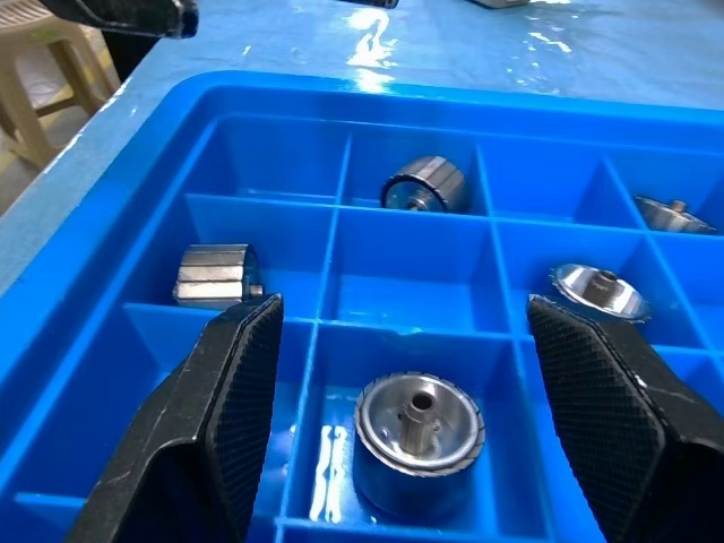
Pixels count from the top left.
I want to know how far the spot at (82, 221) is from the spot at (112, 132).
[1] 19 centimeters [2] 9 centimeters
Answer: 1
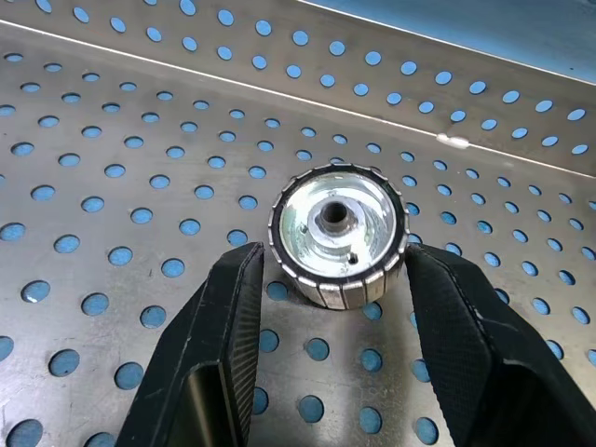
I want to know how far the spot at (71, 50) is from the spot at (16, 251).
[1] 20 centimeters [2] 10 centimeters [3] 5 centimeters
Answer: 2
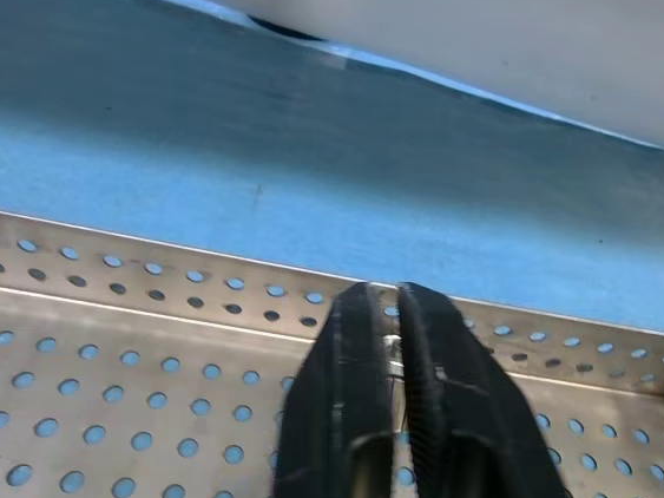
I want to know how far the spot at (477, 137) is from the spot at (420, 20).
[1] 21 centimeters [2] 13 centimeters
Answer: 2
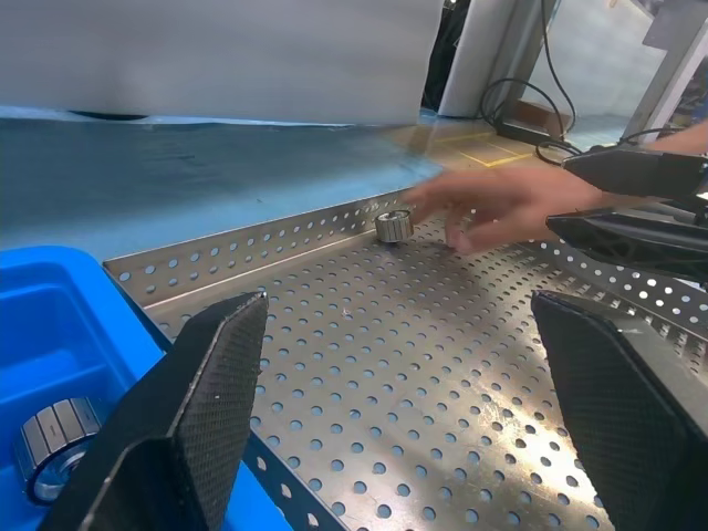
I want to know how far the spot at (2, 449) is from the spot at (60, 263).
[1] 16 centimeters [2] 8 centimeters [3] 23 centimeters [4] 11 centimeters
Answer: 2
